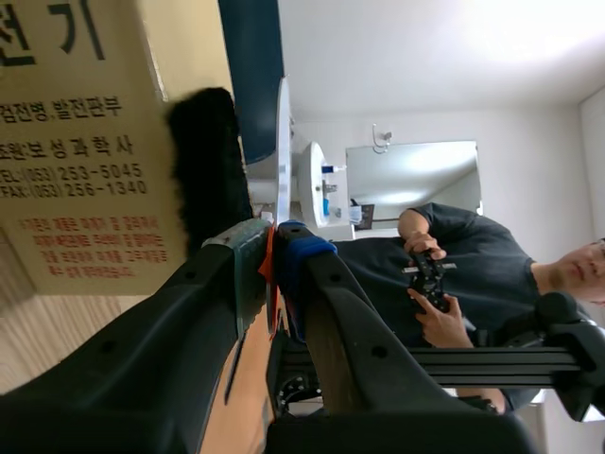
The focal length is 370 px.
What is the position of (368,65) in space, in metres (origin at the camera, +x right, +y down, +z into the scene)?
(0.344, -0.914, 2.115)

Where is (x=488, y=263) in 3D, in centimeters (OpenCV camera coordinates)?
(51.3, 11.0, 104.8)

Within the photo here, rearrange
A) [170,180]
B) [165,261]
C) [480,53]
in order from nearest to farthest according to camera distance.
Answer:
[170,180]
[165,261]
[480,53]

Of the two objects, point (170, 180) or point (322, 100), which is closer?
point (170, 180)

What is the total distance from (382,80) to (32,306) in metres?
2.375

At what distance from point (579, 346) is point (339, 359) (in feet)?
3.062

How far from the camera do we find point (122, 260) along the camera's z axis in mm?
183

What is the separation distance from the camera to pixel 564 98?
2.533 meters

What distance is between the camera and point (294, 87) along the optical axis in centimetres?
236.8

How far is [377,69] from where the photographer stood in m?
2.164

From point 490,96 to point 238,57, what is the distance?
2.416m

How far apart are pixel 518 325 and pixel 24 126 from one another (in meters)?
1.064

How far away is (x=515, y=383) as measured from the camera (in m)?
0.774

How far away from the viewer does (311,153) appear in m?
2.364

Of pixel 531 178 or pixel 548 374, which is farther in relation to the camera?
pixel 531 178

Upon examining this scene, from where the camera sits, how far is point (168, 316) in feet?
0.225

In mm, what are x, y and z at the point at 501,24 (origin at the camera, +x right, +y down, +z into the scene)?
(925, -962, 1747)

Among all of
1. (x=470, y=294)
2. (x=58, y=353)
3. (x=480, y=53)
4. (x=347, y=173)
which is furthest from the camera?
(x=347, y=173)

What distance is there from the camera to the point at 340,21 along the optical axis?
1729 mm

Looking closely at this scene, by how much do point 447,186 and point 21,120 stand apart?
3.217 meters

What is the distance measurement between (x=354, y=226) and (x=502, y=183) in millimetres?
1112

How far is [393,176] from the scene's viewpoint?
3.014 m

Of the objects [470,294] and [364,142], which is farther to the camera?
[364,142]
